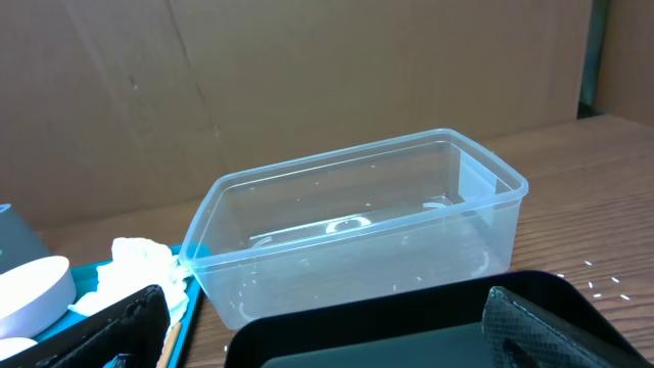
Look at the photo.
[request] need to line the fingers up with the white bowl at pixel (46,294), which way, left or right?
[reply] Going by the photo, left.
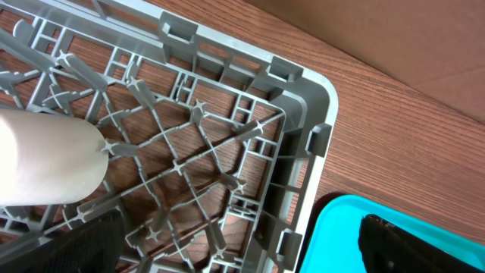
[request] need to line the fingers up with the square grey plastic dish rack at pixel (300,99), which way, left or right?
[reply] Going by the photo, right.
